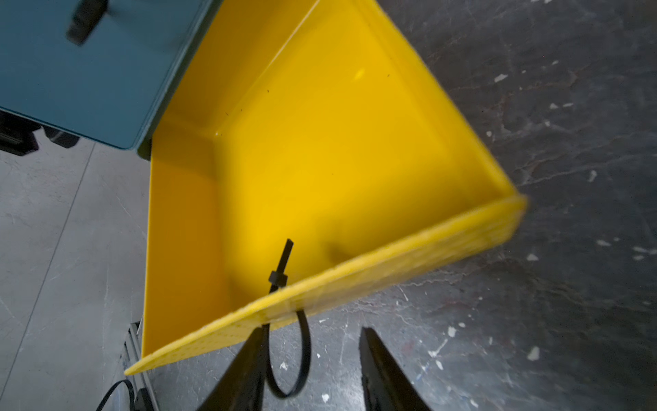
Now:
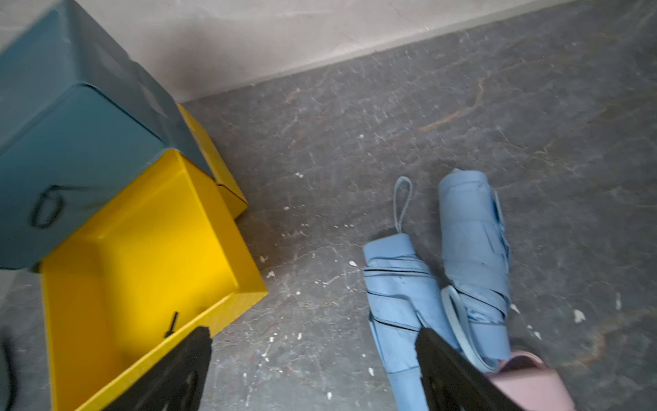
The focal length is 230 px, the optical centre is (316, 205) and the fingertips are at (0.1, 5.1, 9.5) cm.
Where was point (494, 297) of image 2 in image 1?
out of view
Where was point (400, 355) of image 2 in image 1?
out of view
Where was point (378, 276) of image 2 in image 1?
out of view
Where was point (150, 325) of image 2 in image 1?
[259, 254]
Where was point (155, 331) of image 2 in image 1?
[263, 262]
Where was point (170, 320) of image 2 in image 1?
[281, 252]
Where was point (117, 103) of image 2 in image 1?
out of view
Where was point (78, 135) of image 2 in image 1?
out of view
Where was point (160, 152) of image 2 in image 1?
out of view
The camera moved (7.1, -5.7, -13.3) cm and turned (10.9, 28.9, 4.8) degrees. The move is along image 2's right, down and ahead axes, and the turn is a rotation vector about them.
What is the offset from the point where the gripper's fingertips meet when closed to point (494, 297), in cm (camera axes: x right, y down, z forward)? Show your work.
Match in image 1: out of view, so can't triangulate
Estimated depth ≈ 19.4 cm
Right of the camera ≈ 15.0 cm
Down from the camera ≈ 7.2 cm
Offset = (right, down, depth) - fingertips = (15.0, 7.2, 19.4) - (0.1, 5.1, 9.5) = (14.9, 2.1, 9.9) cm
Would the fingertips close on that exact spot? no
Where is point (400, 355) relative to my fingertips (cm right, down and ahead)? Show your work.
Match in image 1: out of view, so can't triangulate
Estimated depth ≈ 21.1 cm
Right of the camera ≈ 7.7 cm
Down from the camera ≈ 12.8 cm
Offset = (right, down, depth) - fingertips = (7.7, 12.8, 21.1) - (0.1, 5.1, 9.5) = (7.6, 7.7, 11.6) cm
Would the fingertips close on that exact spot? no
